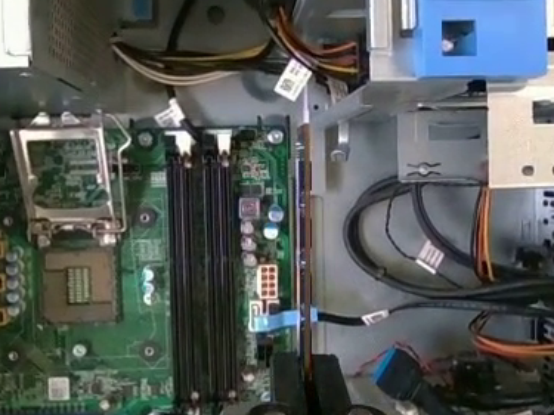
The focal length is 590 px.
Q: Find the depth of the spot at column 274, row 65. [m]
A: 0.319 m.
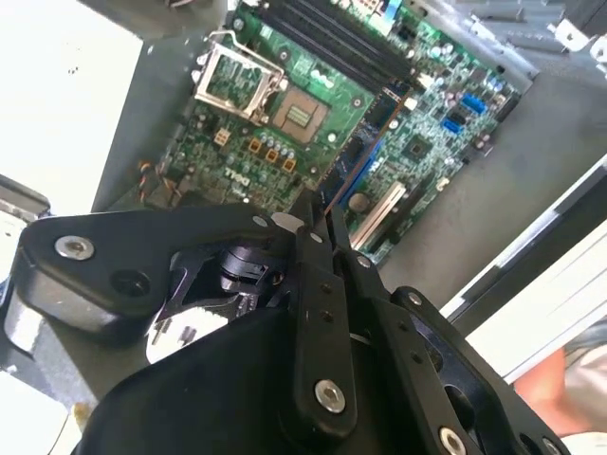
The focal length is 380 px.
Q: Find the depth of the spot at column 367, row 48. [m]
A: 0.306 m.
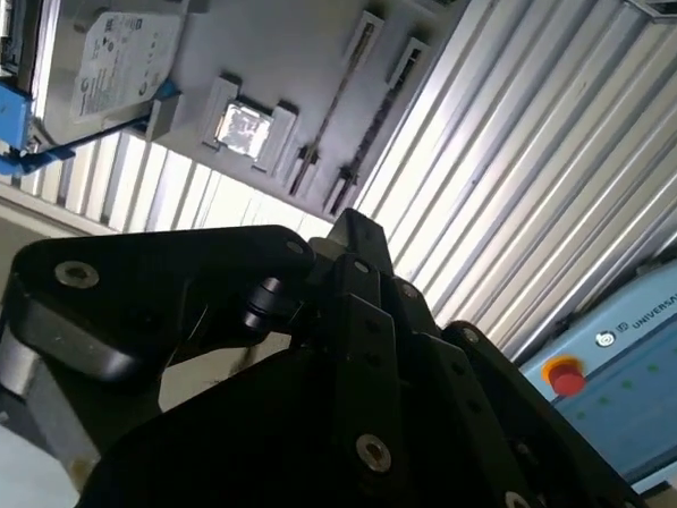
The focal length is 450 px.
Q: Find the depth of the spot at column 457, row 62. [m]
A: 0.330 m.
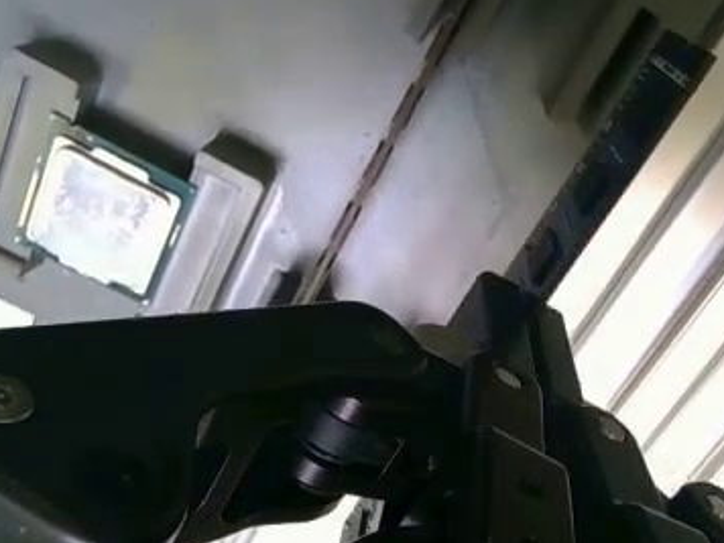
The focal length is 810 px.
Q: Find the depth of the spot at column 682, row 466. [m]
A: 0.235 m.
